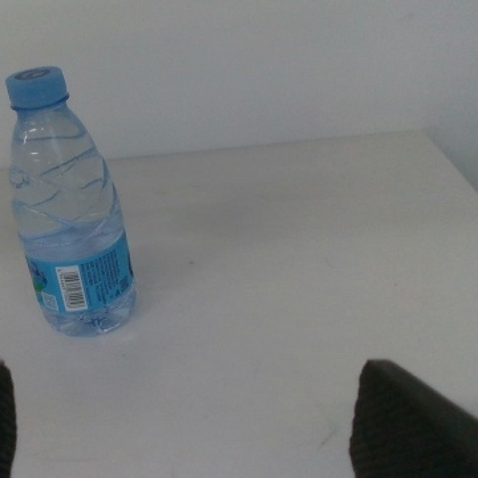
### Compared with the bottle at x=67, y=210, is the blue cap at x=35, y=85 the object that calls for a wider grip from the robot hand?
no

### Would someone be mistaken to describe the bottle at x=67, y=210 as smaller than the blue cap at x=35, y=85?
yes

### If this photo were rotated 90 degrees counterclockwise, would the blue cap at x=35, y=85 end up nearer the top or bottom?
bottom

